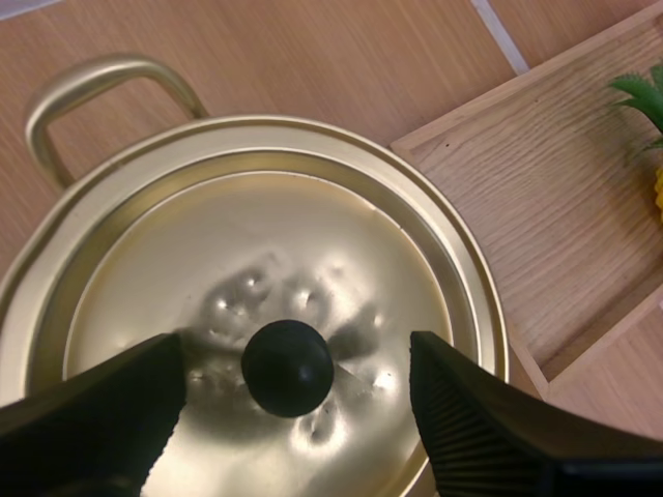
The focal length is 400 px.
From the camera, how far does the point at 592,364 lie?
0.250 meters

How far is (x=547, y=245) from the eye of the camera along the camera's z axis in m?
0.245

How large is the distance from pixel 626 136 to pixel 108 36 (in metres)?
0.325

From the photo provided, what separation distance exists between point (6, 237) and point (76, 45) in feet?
0.333

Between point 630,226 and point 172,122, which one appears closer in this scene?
point 172,122

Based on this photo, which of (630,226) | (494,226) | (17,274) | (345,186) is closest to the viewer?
(17,274)

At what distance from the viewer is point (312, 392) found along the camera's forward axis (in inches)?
4.31

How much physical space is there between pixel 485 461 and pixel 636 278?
10.02 inches

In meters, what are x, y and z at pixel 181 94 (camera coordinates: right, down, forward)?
(-0.052, -0.051, 0.133)

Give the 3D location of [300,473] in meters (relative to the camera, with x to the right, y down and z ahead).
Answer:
(-0.012, 0.073, 0.129)

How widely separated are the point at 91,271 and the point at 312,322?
0.072 meters

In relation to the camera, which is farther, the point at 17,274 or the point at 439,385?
the point at 17,274

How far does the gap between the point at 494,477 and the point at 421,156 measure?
190mm

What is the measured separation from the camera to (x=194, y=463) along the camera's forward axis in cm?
12.4

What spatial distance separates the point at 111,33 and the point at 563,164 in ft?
0.894

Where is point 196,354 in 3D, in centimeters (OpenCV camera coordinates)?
(-4.5, 3.4, 12.7)

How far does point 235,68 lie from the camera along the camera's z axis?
8.69 inches

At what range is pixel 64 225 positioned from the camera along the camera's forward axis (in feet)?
0.396

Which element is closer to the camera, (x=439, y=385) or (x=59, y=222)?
(x=439, y=385)

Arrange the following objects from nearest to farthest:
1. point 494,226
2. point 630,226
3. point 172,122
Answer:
point 172,122 → point 494,226 → point 630,226

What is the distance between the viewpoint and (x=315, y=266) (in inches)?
5.57

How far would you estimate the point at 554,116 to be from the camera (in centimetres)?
26.0

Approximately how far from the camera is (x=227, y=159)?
139 mm
